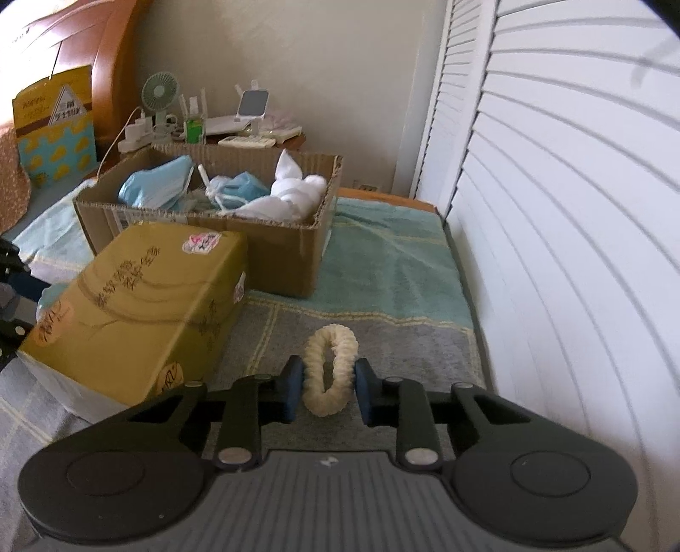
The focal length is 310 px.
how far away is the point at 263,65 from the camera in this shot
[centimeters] Close to 70.9 centimeters.
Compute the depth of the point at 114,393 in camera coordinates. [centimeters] Maybe 10.2 centimeters.
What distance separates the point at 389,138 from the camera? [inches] 32.3 inches.
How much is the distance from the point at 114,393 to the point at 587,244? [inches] Approximately 8.9 inches.
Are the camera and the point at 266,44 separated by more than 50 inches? No
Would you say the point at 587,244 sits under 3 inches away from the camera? No
